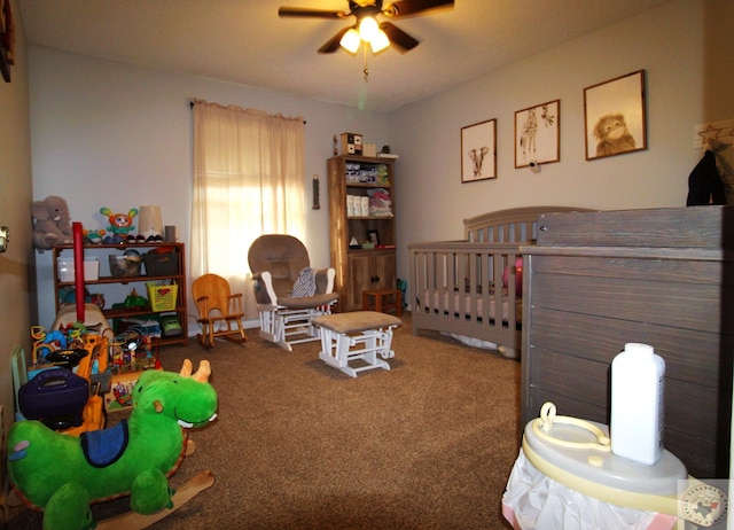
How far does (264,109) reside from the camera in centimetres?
451

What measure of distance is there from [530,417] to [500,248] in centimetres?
202

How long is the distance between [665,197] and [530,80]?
5.16ft

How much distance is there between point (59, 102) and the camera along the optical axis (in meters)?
3.48

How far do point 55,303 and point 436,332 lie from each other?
3088mm

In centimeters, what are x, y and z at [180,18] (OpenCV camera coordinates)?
(-132, -174, 297)

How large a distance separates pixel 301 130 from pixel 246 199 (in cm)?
102

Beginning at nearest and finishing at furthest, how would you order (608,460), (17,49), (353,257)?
1. (608,460)
2. (17,49)
3. (353,257)

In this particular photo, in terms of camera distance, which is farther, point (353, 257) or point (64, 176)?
point (353, 257)

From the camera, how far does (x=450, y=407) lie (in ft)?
7.10

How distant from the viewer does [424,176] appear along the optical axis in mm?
4953

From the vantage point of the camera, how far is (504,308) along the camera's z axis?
10.0ft

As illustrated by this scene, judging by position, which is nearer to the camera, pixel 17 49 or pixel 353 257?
pixel 17 49

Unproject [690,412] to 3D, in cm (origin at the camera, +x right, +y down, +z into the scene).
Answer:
(70, 32, 90)

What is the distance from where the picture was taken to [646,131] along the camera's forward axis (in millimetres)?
3078

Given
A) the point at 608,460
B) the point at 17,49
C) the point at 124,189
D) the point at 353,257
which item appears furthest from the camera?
the point at 353,257

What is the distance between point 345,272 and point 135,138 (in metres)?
2.42

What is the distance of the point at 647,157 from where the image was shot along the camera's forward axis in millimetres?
3088

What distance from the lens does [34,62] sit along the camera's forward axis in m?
3.39

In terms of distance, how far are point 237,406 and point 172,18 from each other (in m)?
2.69

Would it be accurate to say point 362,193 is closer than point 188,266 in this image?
No

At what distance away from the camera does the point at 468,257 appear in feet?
11.1

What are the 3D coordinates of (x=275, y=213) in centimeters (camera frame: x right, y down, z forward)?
(-98, -55, 452)
